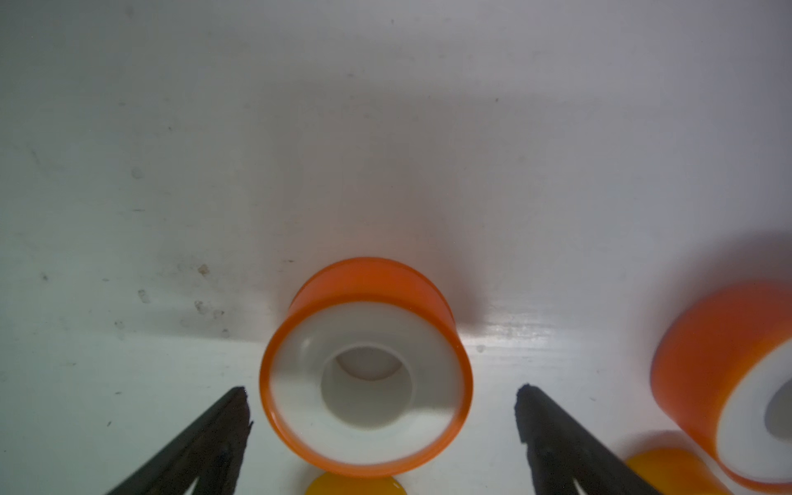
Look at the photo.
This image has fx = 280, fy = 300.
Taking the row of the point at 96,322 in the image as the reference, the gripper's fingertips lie below it.
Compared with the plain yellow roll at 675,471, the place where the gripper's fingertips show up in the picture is higher.
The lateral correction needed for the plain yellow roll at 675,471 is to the right.
